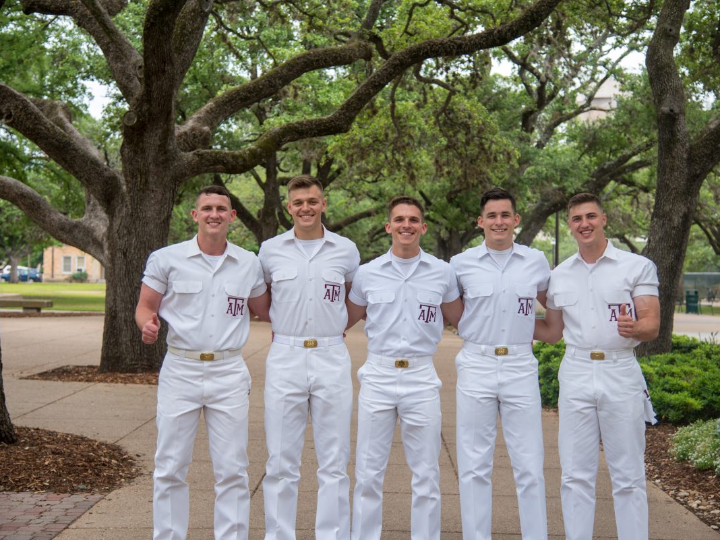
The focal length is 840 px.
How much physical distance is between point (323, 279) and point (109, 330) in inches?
333

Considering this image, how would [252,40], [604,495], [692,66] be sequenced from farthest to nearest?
[252,40]
[692,66]
[604,495]

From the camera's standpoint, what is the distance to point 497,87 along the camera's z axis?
86.0 ft

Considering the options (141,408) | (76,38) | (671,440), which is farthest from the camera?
(76,38)

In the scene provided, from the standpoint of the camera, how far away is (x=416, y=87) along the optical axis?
1819 cm

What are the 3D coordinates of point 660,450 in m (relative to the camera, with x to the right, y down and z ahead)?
(2.90, 1.74, 8.09)

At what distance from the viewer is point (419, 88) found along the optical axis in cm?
1794

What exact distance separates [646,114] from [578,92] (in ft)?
13.4

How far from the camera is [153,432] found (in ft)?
28.6

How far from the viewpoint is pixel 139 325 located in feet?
16.2

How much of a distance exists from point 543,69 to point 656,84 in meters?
11.4

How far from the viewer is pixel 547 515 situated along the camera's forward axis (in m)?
6.03

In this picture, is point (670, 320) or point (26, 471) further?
point (670, 320)

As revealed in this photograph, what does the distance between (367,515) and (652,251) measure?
26.5 ft

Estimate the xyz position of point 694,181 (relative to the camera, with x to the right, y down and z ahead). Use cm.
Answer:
(462, -123, 1154)

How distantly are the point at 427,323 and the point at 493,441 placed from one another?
82cm

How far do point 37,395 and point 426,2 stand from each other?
28.6 ft

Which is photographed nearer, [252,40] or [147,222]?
[147,222]

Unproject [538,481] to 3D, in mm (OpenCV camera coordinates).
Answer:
(1034, 1219, 4847)

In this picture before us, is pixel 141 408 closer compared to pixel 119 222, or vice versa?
pixel 141 408

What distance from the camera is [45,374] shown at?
13142 millimetres

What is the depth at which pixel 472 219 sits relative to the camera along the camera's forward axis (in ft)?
89.9

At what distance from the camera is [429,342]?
5.01 metres
